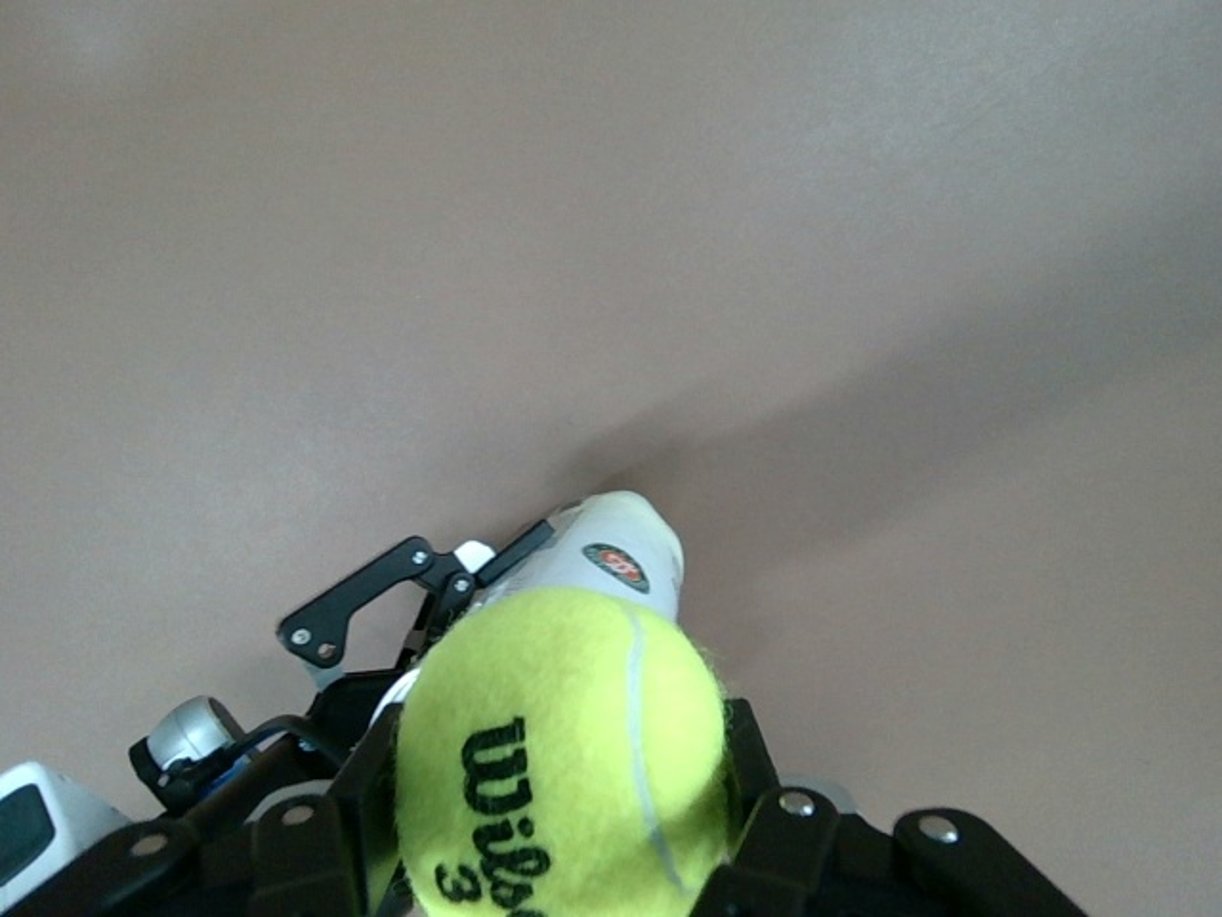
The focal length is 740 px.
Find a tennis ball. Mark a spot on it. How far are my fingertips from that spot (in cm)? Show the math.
Where the fingertips would meet: at (566, 730), depth: about 16.4 cm
Tennis ball: at (562, 759), depth: about 12.0 cm
Forward = object depth - fingertip depth = 12.0 - 16.4 = -4.4 cm
Right of the fingertips: about 0.2 cm
Down from the fingertips: about -1.1 cm
Distance = sqrt(forward^2 + right^2 + down^2) = sqrt((-4.4)^2 + 0.2^2 + (-1.1)^2) = 4.5 cm
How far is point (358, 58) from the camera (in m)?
0.363
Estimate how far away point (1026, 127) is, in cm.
33.7
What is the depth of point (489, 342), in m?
0.388
